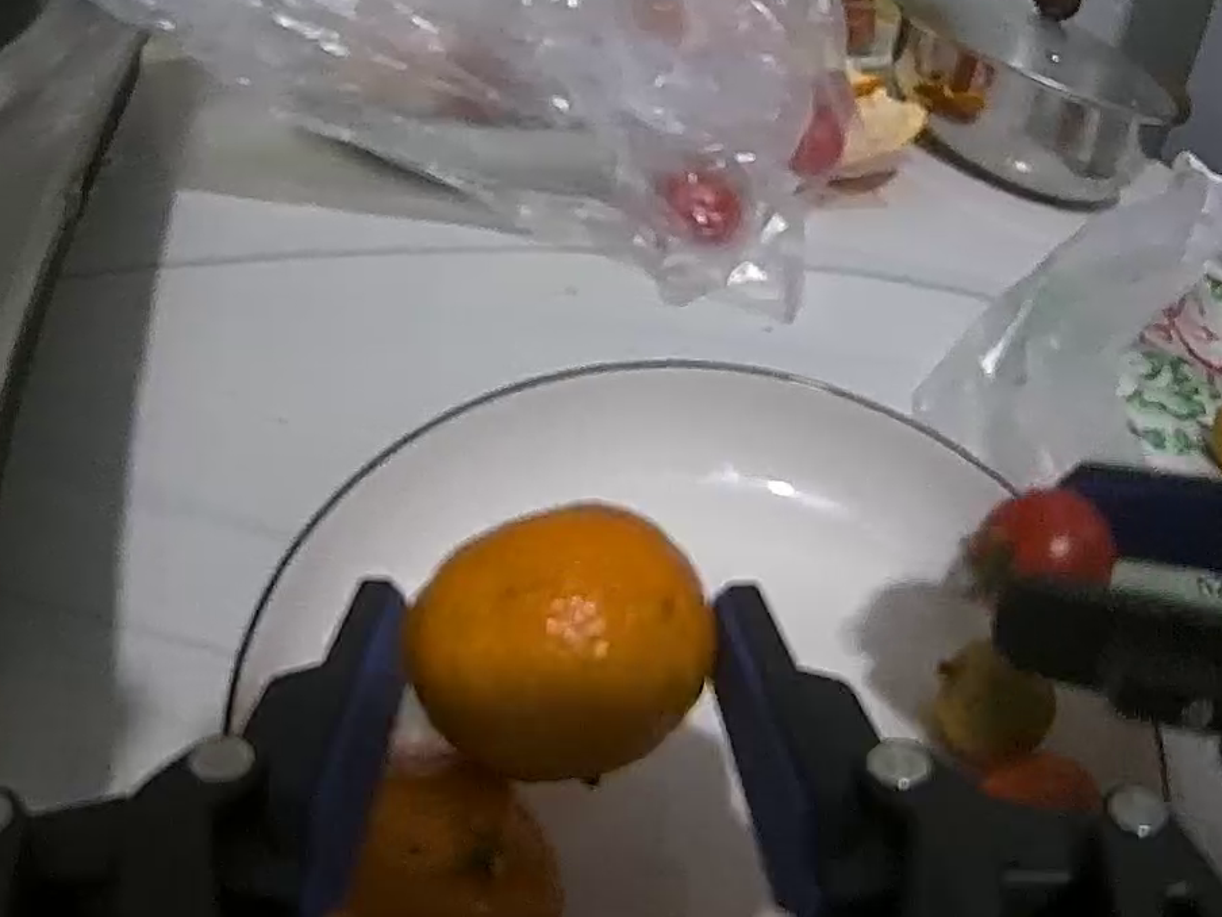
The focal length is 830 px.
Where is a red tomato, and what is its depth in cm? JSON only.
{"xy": [1057, 536], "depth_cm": 11.8}
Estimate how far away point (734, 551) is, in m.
0.185
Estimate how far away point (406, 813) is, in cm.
10.0
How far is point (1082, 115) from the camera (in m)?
0.320
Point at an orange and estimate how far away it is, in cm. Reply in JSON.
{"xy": [561, 639], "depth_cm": 10.1}
